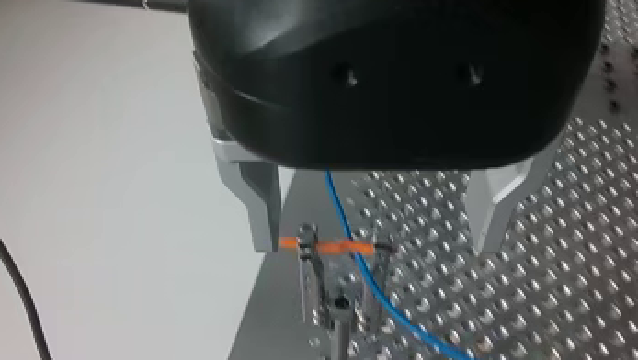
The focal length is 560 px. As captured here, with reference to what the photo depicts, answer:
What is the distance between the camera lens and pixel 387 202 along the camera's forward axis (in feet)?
1.370

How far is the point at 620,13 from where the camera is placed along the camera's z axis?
59.6 centimetres

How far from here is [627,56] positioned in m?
0.542

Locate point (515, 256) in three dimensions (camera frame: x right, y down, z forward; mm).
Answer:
(136, 53, 381)

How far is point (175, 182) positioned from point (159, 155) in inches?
1.56

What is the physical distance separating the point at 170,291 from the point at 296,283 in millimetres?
86

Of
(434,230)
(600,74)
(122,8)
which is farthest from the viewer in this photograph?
(122,8)

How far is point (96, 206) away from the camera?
434 millimetres

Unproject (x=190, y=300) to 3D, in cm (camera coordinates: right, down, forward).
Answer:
(-8.5, 8.0, 37.0)

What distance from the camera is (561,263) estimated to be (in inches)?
14.89

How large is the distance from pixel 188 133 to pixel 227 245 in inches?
5.46

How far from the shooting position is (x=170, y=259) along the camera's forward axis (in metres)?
0.395

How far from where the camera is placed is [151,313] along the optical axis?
36.5cm

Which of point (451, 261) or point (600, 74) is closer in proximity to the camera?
point (451, 261)

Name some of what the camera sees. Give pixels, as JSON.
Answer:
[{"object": "cable", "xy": [409, 326]}]

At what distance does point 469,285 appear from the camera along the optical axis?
365mm

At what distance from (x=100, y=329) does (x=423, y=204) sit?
239mm

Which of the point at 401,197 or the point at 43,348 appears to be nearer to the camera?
the point at 43,348
